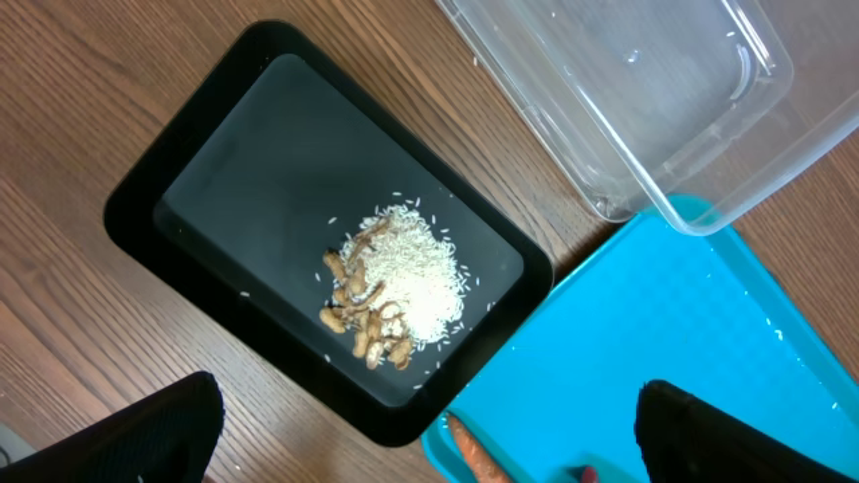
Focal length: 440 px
### Sideways, where's the black tray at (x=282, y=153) compared to the fingertips in centimetres?
left by 11.0 centimetres

### Along the approach direction, how far must the gripper still advance to reach the black tray in centimetres?
24.9 centimetres

